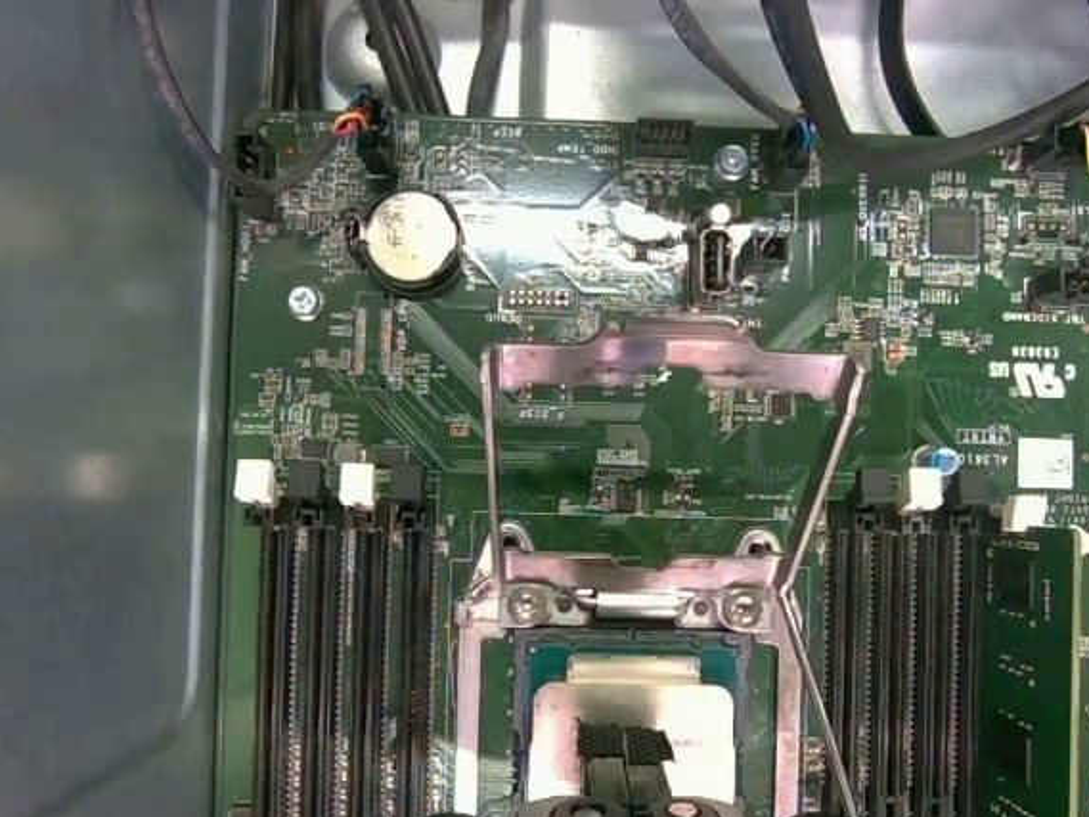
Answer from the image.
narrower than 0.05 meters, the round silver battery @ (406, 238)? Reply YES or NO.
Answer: YES
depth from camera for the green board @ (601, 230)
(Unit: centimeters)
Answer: 17.2 centimeters
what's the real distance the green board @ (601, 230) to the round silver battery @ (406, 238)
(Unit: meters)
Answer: 0.043 meters
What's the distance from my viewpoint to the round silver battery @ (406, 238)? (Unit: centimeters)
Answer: 16.4 centimeters
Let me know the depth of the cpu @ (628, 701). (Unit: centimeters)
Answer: 16.1 centimeters
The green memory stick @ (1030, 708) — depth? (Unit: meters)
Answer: 0.149 meters
